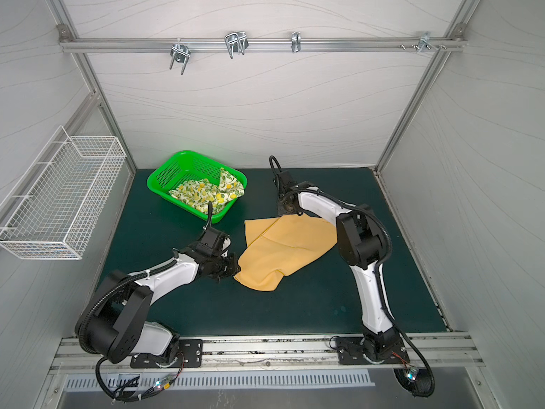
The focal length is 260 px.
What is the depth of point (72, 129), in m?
0.796
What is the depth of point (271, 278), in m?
0.879
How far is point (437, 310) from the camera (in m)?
0.839
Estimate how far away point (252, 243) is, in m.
0.963
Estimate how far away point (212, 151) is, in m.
1.209
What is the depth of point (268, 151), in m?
1.211
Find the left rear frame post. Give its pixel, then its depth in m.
(92, 80), 0.902 m
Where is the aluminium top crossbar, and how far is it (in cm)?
(396, 44), 81.9 cm
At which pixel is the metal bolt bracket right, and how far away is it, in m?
(425, 41), 0.786 m
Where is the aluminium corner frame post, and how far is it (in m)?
(435, 67), 0.890 m
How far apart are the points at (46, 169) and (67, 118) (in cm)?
22.5
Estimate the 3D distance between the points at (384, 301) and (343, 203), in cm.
26.1
